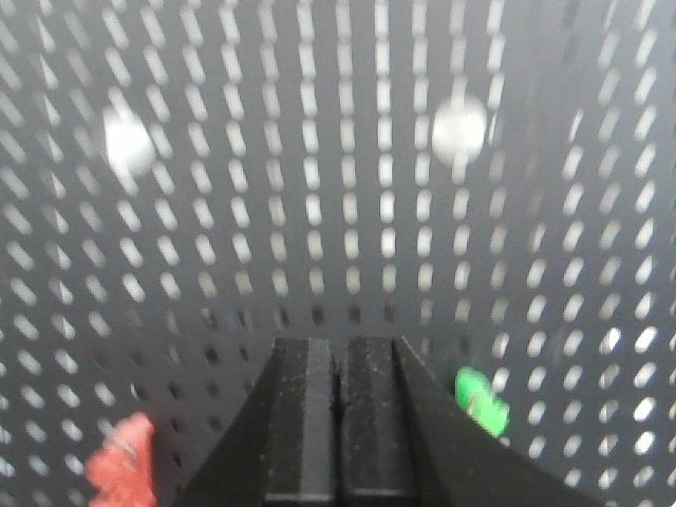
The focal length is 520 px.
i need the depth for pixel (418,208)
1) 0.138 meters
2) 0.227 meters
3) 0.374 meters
2) 0.227 meters
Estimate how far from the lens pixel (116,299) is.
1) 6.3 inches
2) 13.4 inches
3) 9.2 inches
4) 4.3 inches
3) 9.2 inches
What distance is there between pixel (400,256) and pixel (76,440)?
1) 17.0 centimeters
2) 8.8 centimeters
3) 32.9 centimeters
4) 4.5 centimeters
1) 17.0 centimeters
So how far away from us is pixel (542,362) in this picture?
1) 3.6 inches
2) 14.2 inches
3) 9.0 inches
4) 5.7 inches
3) 9.0 inches
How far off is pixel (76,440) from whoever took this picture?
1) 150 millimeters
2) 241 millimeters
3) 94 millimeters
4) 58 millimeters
2) 241 millimeters
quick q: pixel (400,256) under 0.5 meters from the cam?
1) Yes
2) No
1) Yes
